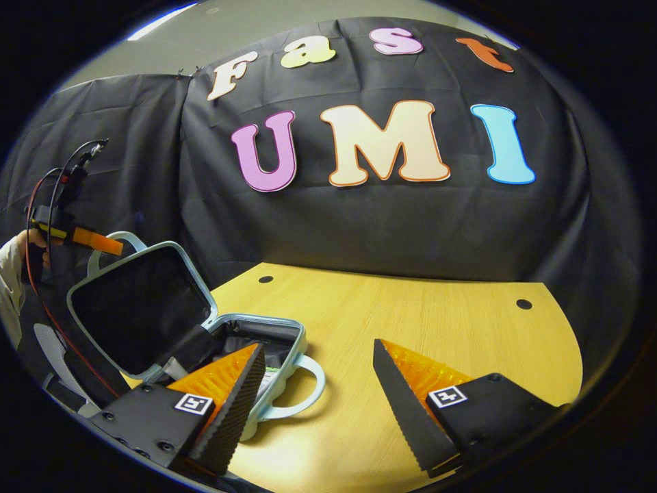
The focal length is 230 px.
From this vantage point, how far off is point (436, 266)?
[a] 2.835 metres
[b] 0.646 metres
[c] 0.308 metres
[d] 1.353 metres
b

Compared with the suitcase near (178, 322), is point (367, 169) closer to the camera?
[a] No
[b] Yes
a

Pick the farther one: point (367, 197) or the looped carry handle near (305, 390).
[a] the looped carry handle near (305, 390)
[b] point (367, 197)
b

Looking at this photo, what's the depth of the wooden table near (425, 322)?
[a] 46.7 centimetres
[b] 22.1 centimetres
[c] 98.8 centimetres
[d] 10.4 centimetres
a

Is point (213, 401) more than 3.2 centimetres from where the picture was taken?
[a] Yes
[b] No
a

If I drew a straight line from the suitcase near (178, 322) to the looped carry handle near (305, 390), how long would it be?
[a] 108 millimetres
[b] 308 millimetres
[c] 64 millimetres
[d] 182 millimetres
b

